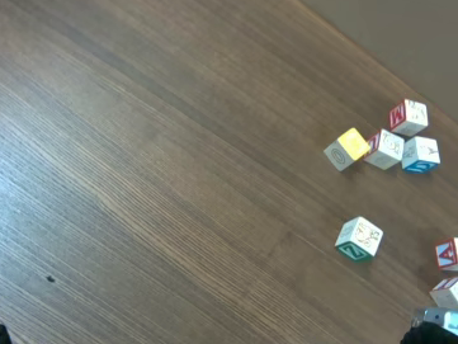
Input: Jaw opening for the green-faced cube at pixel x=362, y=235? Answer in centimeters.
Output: 3.9 centimeters
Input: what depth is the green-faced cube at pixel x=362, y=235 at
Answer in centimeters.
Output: 40.5 centimeters
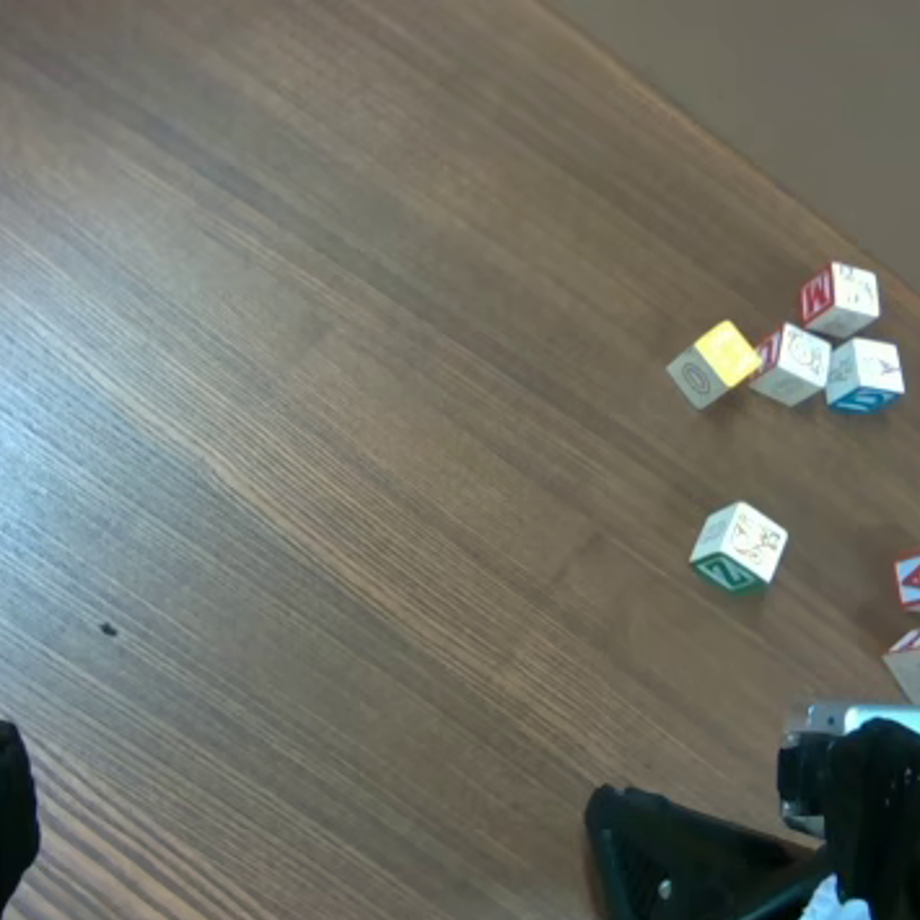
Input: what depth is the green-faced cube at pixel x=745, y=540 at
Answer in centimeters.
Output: 40.5 centimeters
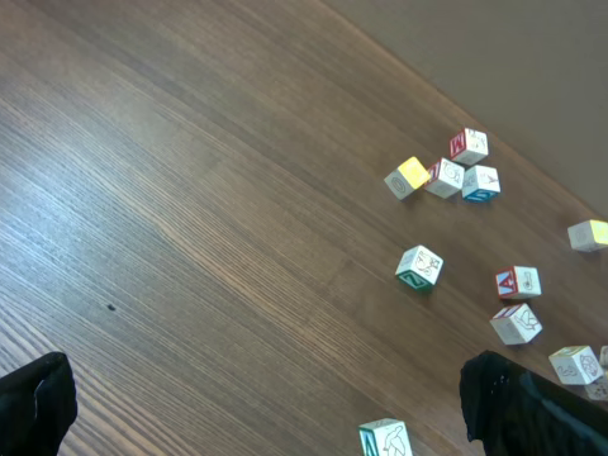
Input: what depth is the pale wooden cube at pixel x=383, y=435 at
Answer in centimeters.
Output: 33.6 centimeters
